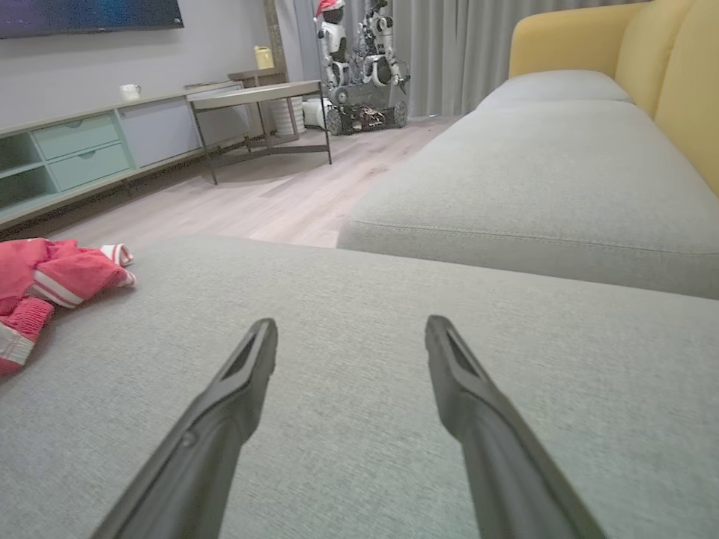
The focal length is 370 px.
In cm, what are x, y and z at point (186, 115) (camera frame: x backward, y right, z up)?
(-231.0, -107.0, 94.9)

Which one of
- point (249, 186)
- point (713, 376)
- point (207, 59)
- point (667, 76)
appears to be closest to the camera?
point (713, 376)

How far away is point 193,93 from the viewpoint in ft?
7.636

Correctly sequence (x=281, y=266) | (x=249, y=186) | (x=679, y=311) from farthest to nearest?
1. (x=249, y=186)
2. (x=281, y=266)
3. (x=679, y=311)

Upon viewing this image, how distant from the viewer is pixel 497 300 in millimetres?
300

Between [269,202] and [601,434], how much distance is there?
5.861ft

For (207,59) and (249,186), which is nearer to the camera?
(249,186)

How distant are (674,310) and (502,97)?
153.5 centimetres

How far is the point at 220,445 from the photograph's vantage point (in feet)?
0.219

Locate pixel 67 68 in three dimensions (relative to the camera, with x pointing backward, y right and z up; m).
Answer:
(-1.968, -1.574, 1.090)

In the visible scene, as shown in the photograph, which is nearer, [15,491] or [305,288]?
[15,491]

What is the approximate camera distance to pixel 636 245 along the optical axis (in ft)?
1.484

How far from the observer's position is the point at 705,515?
0.465 ft

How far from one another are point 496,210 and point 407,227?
126 mm

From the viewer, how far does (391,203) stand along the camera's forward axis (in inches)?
24.13

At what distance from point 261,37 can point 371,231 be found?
3.327m

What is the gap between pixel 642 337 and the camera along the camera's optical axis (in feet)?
0.802

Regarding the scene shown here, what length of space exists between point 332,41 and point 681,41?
2860 mm

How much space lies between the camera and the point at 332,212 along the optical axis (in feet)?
5.272

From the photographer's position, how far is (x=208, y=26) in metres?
2.743

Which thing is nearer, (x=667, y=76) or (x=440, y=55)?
(x=667, y=76)

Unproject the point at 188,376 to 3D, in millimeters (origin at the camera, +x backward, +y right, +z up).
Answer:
(-251, -121, -75)

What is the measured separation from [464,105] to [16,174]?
10.617 feet
